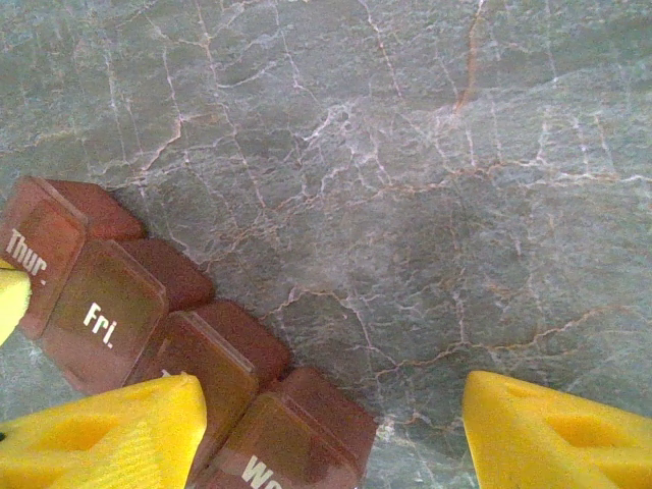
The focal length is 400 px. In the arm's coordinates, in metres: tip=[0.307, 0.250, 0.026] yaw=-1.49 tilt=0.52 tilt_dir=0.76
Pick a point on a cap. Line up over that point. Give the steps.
Cap: at (216, 343)
Where the gripper would land: (334, 387)
Offset right in the image ≈ -0.024 m
Offset up in the image ≈ 0.011 m
Image right, in the arm's axes = (cos(yaw), sin(yaw)) = (cos(-1.49), sin(-1.49)) = (0.081, -0.997)
Image up, in the arm's axes = (-sin(yaw), cos(yaw)) = (0.997, 0.081)
Move = offset right × image right + offset up × image up = -0.024 × (0.081, -0.997) + 0.011 × (0.997, 0.081) = (0.009, 0.025) m
New position = tip + move = (0.307, 0.250) + (0.009, 0.025) = (0.316, 0.275) m
Distance to move = √(0.009² + 0.025²) = 0.027 m
Lined up before moving (within 0.02 m)? 0.027 ≥ 0.02, so no
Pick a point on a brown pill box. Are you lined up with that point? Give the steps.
Brown pill box: at (125, 284)
Where the gripper would land: (334, 387)
Offset right in the image ≈ -0.049 m
Offset up in the image ≈ 0.024 m
Image right, in the arm's axes = (cos(yaw), sin(yaw)) = (cos(-1.49), sin(-1.49)) = (0.081, -0.997)
Image up, in the arm's axes = (-sin(yaw), cos(yaw)) = (0.997, 0.081)
Move = offset right × image right + offset up × image up = -0.049 × (0.081, -0.997) + 0.024 × (0.997, 0.081) = (0.020, 0.051) m
New position = tip + move = (0.307, 0.250) + (0.020, 0.051) = (0.327, 0.301) m
Distance to move = √(0.020² + 0.051²) = 0.055 m
Lined up (within 0.02 m)? 0.055 ≥ 0.02, so no
